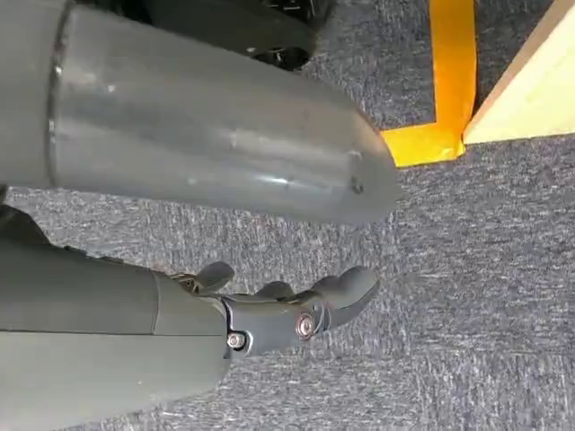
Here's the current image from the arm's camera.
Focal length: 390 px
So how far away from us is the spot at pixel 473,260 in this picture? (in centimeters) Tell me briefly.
The estimated depth of the spot at pixel 473,260 from the camera is 62.1 cm.
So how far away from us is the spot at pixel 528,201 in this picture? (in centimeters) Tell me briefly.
The estimated depth of the spot at pixel 528,201 from the camera is 59.6 cm.
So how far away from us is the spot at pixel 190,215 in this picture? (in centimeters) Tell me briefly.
The estimated depth of the spot at pixel 190,215 from the camera is 76.9 cm.
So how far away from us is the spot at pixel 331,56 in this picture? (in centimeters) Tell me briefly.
The estimated depth of the spot at pixel 331,56 from the camera is 67.2 cm.
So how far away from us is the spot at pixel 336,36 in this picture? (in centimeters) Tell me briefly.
The estimated depth of the spot at pixel 336,36 from the camera is 66.7 cm.
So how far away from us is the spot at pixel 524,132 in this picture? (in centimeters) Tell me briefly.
The estimated depth of the spot at pixel 524,132 from the camera is 54.3 cm.
